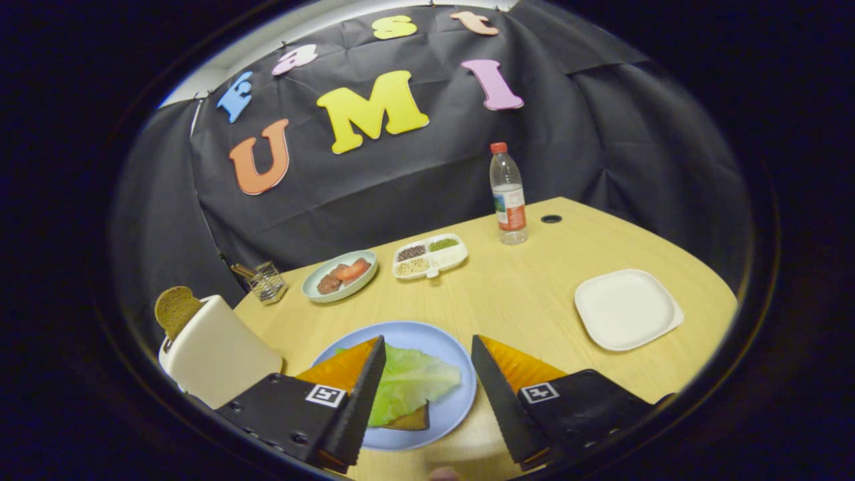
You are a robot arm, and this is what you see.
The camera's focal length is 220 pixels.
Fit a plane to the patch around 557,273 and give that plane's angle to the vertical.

About 90°

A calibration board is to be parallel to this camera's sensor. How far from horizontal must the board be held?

About 68°

